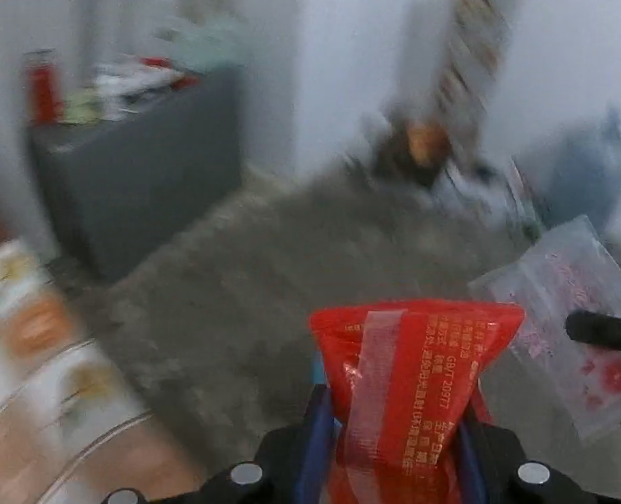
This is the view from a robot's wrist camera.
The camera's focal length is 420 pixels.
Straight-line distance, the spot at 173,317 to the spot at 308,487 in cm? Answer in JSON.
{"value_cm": 95}

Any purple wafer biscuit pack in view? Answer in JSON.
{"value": false}

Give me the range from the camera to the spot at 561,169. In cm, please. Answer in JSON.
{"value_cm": 115}

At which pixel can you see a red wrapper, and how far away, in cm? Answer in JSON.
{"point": [417, 406], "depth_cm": 10}

